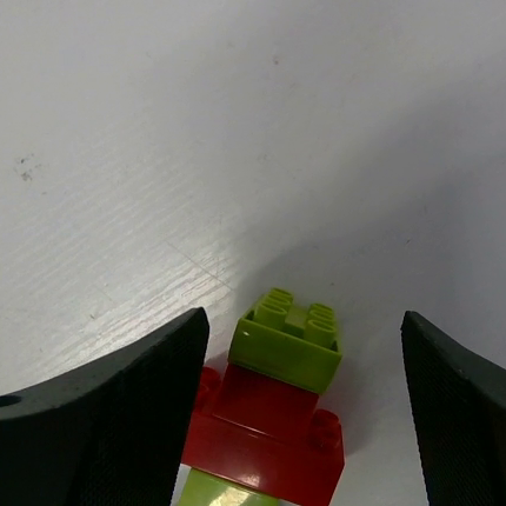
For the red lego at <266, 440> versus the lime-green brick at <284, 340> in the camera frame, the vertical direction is down.
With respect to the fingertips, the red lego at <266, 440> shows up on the left side of the frame.
